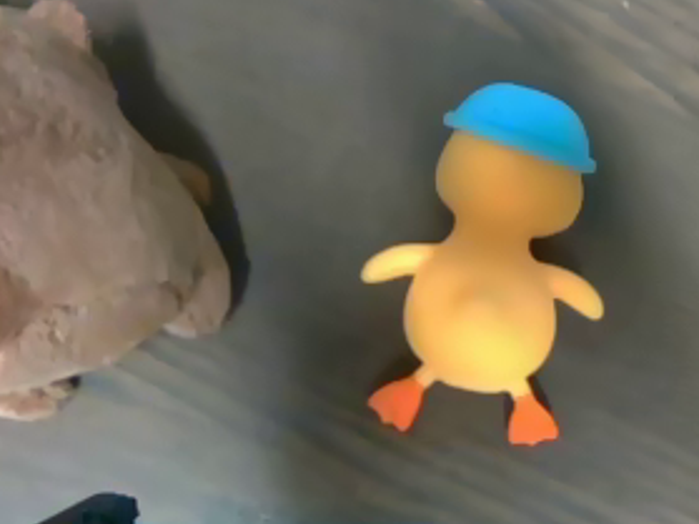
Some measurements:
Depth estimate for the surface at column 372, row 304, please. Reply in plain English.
Looks like 28.9 cm.
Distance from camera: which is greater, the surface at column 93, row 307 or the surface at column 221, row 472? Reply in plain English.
That would be the surface at column 221, row 472.
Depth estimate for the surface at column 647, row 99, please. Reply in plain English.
Estimated at 31.8 cm.
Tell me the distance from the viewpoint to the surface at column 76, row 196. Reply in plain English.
That's 21.9 cm.
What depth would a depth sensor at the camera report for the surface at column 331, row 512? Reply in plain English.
The depth is 26.9 cm.
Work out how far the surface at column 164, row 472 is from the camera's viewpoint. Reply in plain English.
Estimated at 27.2 cm.
